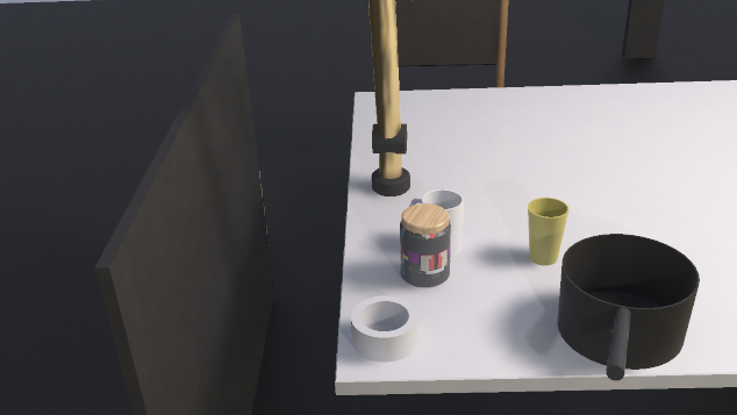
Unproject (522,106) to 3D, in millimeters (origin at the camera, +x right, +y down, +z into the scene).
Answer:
(396, -260, 2019)

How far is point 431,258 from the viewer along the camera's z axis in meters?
1.321

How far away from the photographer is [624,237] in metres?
1.270

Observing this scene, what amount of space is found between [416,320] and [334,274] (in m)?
1.390

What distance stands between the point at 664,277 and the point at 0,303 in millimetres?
2088

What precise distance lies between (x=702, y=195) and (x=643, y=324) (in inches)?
23.20

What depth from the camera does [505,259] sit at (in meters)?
1.423

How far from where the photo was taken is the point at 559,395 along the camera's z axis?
206.3cm

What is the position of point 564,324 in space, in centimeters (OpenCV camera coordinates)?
(30.5, 18.3, 121.4)

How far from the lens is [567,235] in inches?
58.46

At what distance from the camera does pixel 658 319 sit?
111.2 cm

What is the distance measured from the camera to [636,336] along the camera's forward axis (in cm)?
112.8

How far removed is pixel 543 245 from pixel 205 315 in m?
0.685

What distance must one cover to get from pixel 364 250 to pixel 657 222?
57.0 centimetres

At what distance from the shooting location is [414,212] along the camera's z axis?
4.383ft

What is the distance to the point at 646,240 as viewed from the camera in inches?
49.51

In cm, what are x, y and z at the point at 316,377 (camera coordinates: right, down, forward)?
(-14.3, 47.1, 216.1)

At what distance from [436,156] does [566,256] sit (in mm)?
612
